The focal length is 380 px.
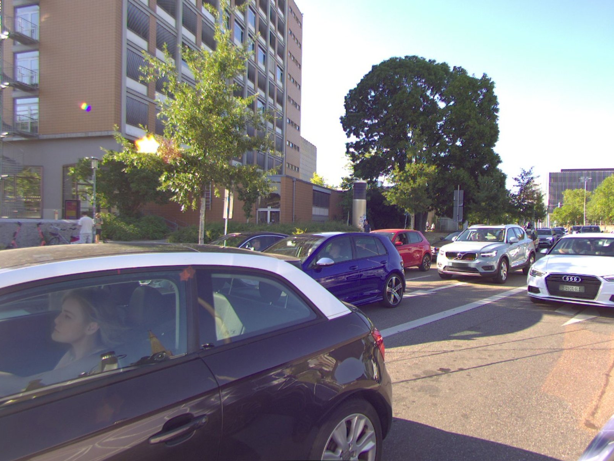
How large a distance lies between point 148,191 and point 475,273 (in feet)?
74.7

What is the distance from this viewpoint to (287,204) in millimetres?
30845

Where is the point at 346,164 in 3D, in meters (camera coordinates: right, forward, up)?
(8.28, 78.69, 13.12)

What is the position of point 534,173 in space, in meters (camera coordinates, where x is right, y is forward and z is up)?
(21.36, 35.01, 5.18)

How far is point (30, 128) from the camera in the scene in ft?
105

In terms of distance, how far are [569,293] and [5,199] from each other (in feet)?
137

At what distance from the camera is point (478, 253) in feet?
33.4

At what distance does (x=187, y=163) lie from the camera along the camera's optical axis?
33.3ft

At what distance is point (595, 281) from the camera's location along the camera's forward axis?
21.1 ft

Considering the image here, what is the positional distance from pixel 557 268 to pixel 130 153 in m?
10.2

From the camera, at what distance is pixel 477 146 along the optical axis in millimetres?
35009

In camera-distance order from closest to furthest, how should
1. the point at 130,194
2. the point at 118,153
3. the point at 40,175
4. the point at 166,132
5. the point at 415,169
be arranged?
the point at 166,132 < the point at 118,153 < the point at 415,169 < the point at 130,194 < the point at 40,175

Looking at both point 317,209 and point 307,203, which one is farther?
point 317,209

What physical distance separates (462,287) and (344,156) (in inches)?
2819

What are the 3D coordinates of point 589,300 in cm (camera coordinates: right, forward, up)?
(489, 645, -116)

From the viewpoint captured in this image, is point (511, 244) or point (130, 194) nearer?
point (511, 244)

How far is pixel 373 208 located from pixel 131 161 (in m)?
43.8

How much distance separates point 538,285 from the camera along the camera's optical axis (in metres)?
7.14

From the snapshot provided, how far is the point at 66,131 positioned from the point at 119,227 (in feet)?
34.9

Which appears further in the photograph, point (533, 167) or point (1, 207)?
point (533, 167)

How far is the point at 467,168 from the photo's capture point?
1438 inches

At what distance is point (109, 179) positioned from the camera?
2735cm

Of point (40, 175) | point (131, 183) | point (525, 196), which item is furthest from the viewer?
point (525, 196)
